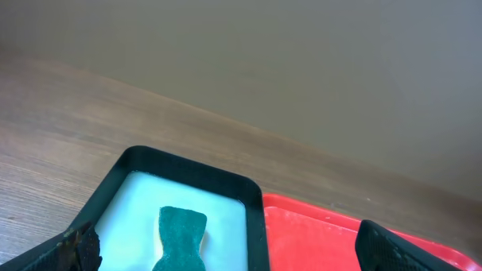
- Wrist camera up/down from the gripper's centerline toward the sponge: down
- the sponge horizontal side vs hand: left
- the sponge forward offset from fingertips along the gripper's axis: 8.7 cm
